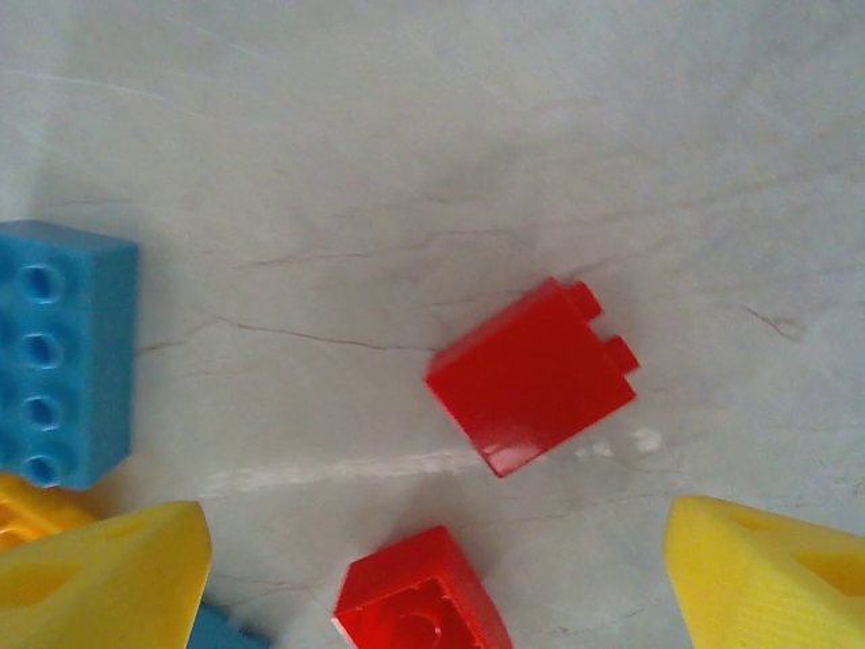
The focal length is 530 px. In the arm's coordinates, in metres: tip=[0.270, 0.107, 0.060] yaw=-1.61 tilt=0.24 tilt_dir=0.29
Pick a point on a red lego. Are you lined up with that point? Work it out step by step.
Red lego: pixel (530, 379)
Going straight down, the gripper lands at: (448, 416)
Gap right in the image ~ 0.020 m
Gap up in the image ~ 0.016 m
Image right, in the arm's axes = (cos(yaw), sin(yaw)) = (cos(-1.61), sin(-1.61)) = (-0.039, -0.999)
Image up, in the arm's axes = (-sin(yaw), cos(yaw)) = (0.999, -0.039)
Move = gap right * image right + gap up * image up = 0.020 * (-0.039, -0.999) + 0.016 * (0.999, -0.039) = (0.015, -0.021) m
Target = tip + move = (0.270, 0.107) + (0.015, -0.021) = (0.285, 0.086) m
Distance to move = sqrt(0.015**2 + (-0.021)**2) = 0.026 m
Lined up (within 0.02 m)? 0.026 >= 0.02, so no
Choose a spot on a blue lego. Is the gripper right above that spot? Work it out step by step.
Blue lego: pixel (68, 280)
Going straight down, the gripper lands at: (448, 416)
Gap right in the image ~ -0.085 m
Gap up in the image ~ 0.040 m
Image right, in the arm's axes = (cos(yaw), sin(yaw)) = (cos(-1.61), sin(-1.61)) = (-0.039, -0.999)
Image up, in the arm's axes = (-sin(yaw), cos(yaw)) = (0.999, -0.039)
Move = gap right * image right + gap up * image up = -0.085 * (-0.039, -0.999) + 0.040 * (0.999, -0.039) = (0.043, 0.083) m
Target = tip + move = (0.270, 0.107) + (0.043, 0.083) = (0.313, 0.190) m
Distance to move = sqrt(0.043**2 + 0.083**2) = 0.093 m
Lined up (within 0.02 m)? 0.093 >= 0.02, so no
